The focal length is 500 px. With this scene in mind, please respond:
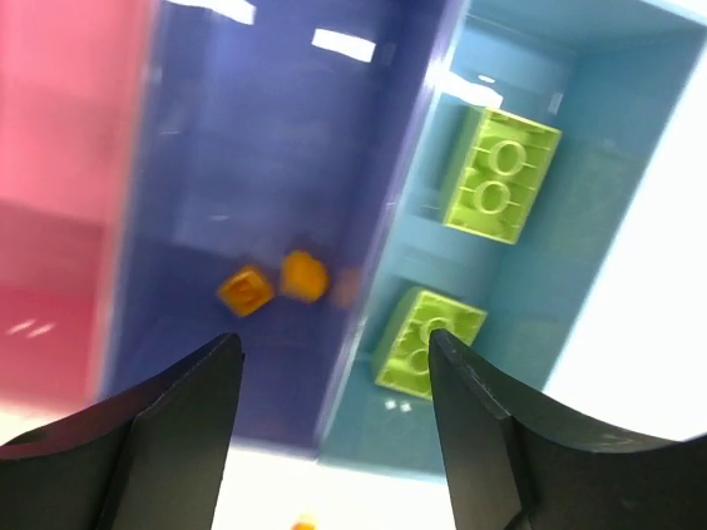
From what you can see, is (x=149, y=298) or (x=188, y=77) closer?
(x=188, y=77)

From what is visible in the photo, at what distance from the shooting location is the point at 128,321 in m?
0.17

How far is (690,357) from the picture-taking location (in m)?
0.26

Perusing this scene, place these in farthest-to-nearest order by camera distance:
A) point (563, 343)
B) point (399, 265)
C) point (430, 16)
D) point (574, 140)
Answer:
point (399, 265) > point (574, 140) > point (563, 343) > point (430, 16)

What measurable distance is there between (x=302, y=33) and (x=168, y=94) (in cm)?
7.0

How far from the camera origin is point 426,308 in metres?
0.21

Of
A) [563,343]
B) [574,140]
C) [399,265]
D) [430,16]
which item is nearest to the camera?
[430,16]

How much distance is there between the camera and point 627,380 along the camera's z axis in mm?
262

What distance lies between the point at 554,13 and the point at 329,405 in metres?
0.15

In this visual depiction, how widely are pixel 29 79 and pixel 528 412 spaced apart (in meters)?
0.21

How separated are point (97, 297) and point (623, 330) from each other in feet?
0.83

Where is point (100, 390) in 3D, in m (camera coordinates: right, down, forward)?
(-0.081, 0.040, 0.156)

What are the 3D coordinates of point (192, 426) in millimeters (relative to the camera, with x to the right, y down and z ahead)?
(-34, 34, 102)

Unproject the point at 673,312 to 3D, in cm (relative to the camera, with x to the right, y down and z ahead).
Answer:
(16.5, 2.5, 25.2)

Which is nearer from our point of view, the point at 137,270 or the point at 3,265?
the point at 137,270

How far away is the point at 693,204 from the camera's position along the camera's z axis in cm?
23.5

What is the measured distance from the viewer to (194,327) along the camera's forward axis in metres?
0.22

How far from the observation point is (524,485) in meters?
0.07

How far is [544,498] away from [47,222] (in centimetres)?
21.4

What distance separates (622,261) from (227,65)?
200mm

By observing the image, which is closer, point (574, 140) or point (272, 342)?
point (574, 140)

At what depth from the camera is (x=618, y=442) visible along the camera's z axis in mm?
63

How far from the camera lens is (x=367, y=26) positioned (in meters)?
0.19
